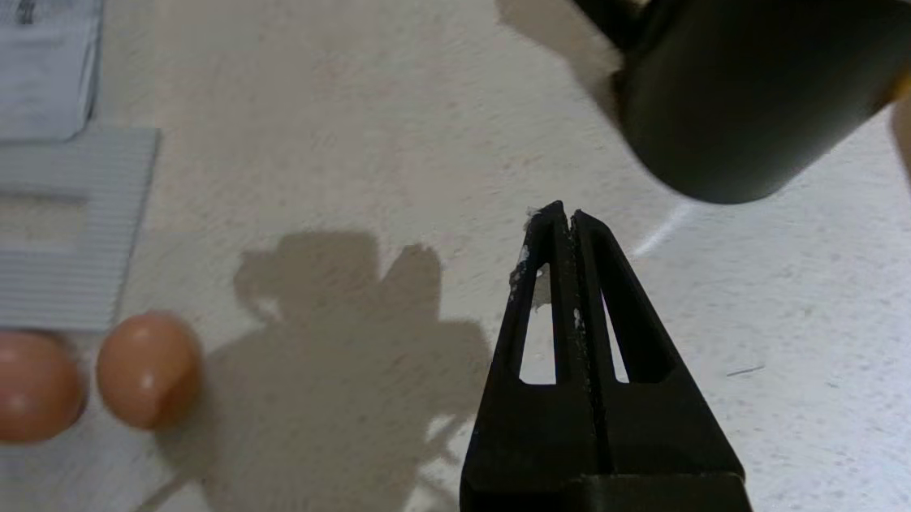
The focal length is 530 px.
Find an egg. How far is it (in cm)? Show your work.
Position in the image: (148, 361)
Edges: (148, 312), (148, 429)
Apparent span = 429 − 312 = 117 px
True span ≈ 6.0 cm
Distance from the camera = focal length × true span ÷ apparent span = 530 × 6.0 ÷ 117 = 27.2 cm
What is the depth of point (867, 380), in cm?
31.5
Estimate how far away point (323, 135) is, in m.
0.33
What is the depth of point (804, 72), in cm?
21.0
